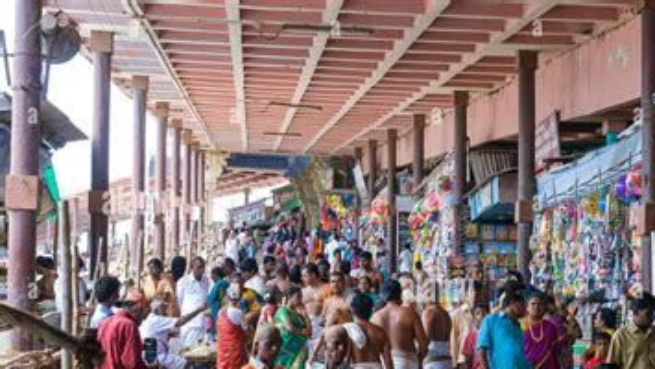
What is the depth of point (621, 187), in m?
11.19
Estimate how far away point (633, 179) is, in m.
10.87
